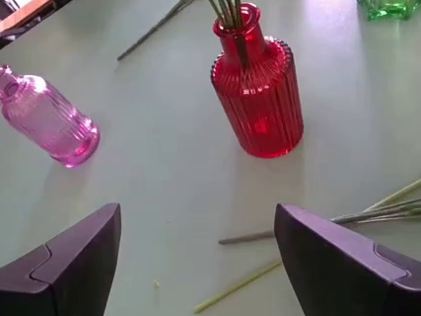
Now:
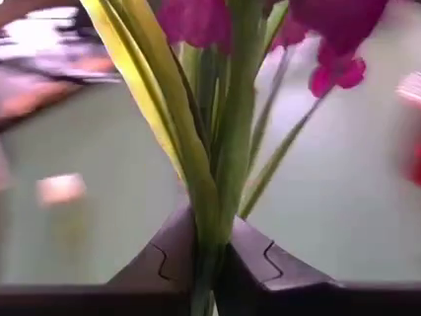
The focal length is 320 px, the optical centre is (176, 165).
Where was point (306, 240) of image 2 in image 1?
[130, 203]
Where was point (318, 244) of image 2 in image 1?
[139, 207]
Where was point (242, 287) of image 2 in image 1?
on the gripper
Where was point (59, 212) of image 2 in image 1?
out of view
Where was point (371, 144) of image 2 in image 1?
hidden
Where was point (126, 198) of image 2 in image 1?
[3, 165]
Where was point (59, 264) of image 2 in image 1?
out of view
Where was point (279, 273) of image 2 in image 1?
on the gripper
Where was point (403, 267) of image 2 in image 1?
[200, 229]
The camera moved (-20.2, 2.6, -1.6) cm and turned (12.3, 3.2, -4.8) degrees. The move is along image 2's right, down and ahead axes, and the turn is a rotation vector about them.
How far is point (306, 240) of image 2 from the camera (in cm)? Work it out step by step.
Same point in image 1: (130, 203)
Lens distortion: small
With the camera's turn undone = (130, 203) rotated by (-12.3, -3.2, 4.8) degrees = (103, 271)
Disparity in x = 103 - 306 = -203 px
Pixels from centre = 103 - 176 = -73 px
Depth = (focal length * move right - pixels from centre * move ahead) / disparity = (320 * (-20.2) - (-73) * (-1.6)) / (-203) = (-6464 - 116.8) / (-203) = -6580.8 / (-203) = 32.4 cm
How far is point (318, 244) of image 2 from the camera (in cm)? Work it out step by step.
Same point in image 1: (139, 207)
Lens distortion: small
With the camera's turn undone = (139, 207) rotated by (-12.3, -3.2, 4.8) degrees = (112, 276)
Disparity in x = 112 - 318 = -206 px
Pixels from centre = 112 - 176 = -64 px
Depth = (focal length * move right - pixels from centre * move ahead) / disparity = (320 * (-20.2) - (-64) * (-1.6)) / (-206) = (-6464 - 102.4) / (-206) = -6566.4 / (-206) = 31.9 cm
